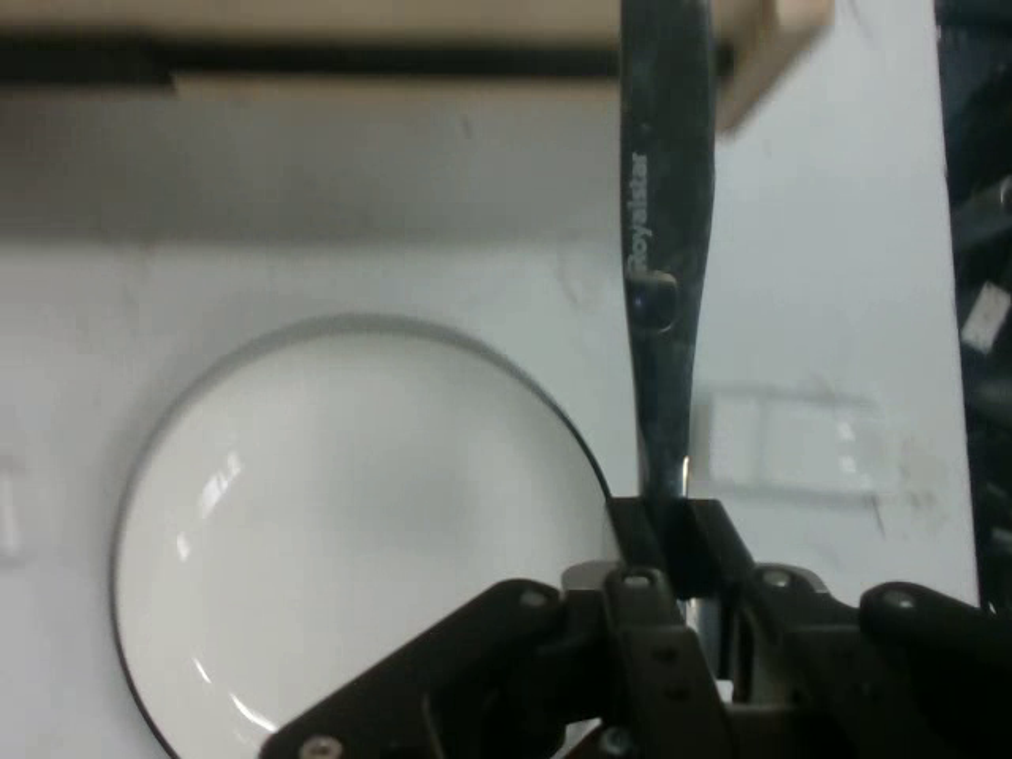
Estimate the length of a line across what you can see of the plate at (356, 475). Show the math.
True span ≈ 17.5 cm
Edge pixels: (115, 628), (536, 390)
Span in pixels = √((536 - 115)² + (628 - 390)²) = 484 px
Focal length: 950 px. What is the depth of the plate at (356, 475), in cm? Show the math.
Depth = focal length · true span / span in pixels = 950 · 17.5 / 484 = 34.3 cm
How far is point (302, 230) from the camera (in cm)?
37.3
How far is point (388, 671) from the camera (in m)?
0.12
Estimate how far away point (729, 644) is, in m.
0.14
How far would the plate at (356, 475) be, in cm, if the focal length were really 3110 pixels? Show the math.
Depth = focal length · true span / span in pixels = 3110 · 17.5 / 484 = 112.4 cm
